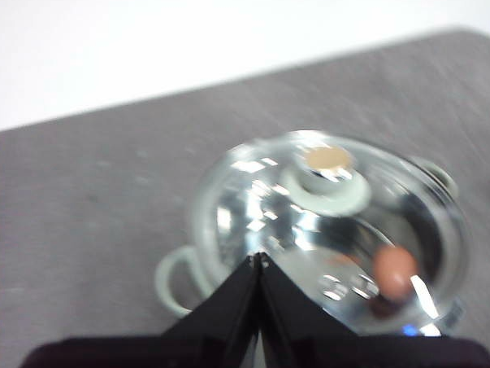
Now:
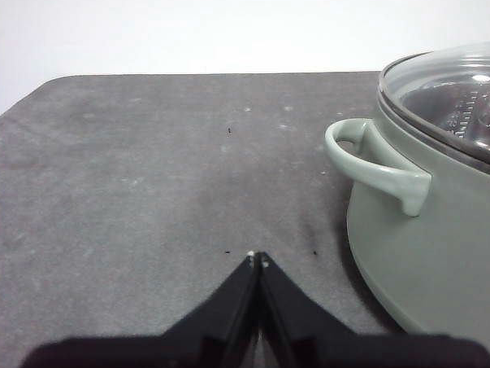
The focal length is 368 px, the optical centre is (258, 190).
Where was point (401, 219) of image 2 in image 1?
hidden
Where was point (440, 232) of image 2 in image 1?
hidden
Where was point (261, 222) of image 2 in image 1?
[138, 300]
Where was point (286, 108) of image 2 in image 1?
[139, 153]
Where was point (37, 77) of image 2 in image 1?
out of view
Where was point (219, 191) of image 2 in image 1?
[96, 277]
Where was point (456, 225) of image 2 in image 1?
hidden
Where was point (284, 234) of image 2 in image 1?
[159, 306]
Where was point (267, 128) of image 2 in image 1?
[126, 185]
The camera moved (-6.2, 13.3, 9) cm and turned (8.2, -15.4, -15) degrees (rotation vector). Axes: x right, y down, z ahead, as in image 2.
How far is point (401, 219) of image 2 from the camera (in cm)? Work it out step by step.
Match in image 1: hidden, so can't triangulate
Depth by eye ≈ 21.0 cm
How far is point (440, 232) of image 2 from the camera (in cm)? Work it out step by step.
Match in image 1: hidden, so can't triangulate
Depth by eye ≈ 18.8 cm
